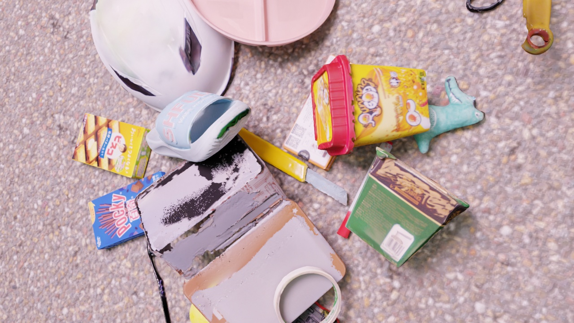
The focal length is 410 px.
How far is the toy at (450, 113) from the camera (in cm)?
53.8
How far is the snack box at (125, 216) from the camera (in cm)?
68.4
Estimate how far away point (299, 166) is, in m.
0.602
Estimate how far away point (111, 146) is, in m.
0.698
